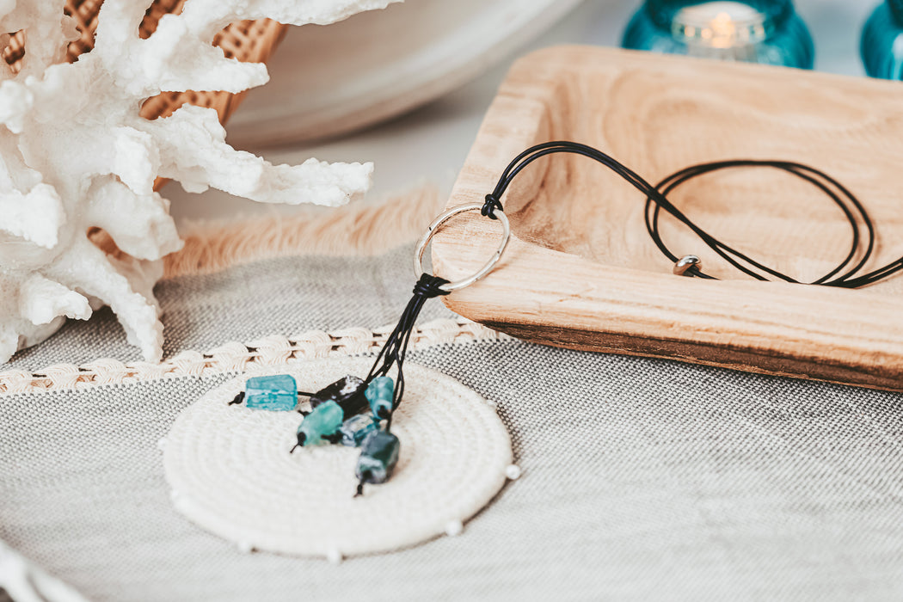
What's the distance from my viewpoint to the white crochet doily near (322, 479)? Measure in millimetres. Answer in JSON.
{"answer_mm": 358}
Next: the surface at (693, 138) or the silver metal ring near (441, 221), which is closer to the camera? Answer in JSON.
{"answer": "silver metal ring near (441, 221)"}
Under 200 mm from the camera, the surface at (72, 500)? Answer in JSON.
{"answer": false}
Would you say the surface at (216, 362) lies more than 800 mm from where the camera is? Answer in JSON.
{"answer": false}
